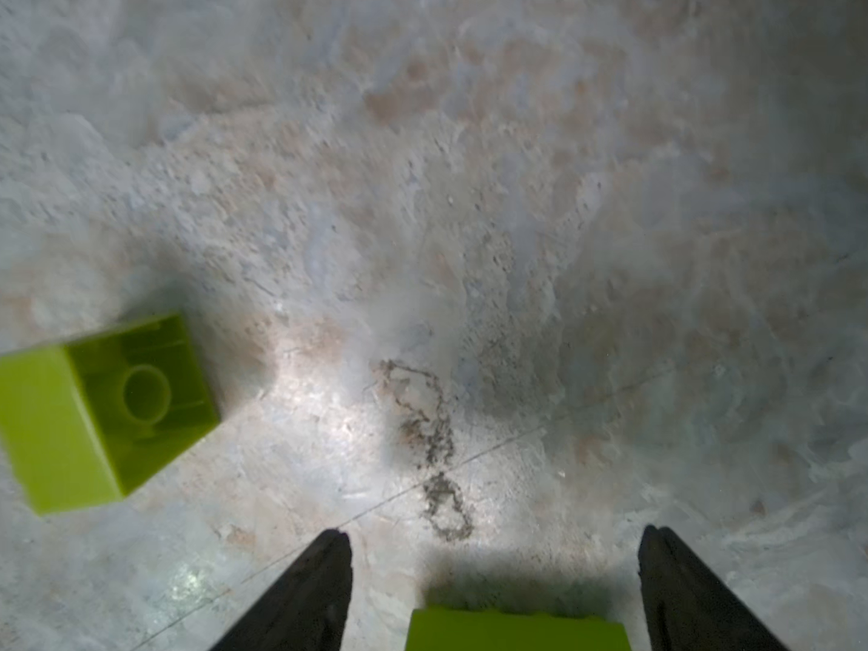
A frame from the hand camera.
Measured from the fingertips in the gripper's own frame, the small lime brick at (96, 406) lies 0.08 m left, 0.03 m up and 0.01 m forward.
